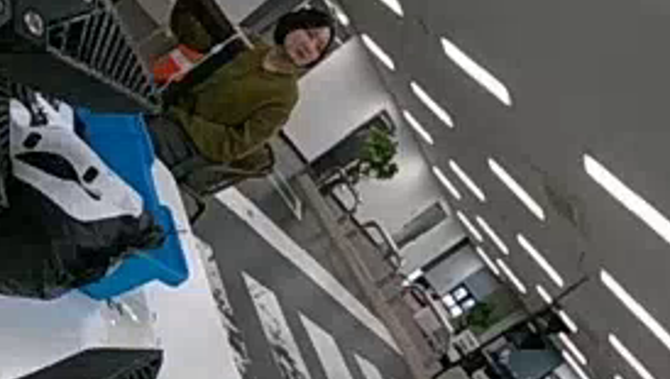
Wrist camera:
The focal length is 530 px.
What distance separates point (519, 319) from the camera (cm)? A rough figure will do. 709 centimetres
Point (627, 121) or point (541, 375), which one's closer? Point (627, 121)
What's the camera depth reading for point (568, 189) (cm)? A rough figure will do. 530 centimetres
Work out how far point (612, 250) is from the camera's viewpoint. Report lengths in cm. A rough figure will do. 531 centimetres
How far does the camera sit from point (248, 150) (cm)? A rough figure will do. 203 centimetres
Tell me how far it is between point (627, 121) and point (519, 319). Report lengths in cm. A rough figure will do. 413 centimetres
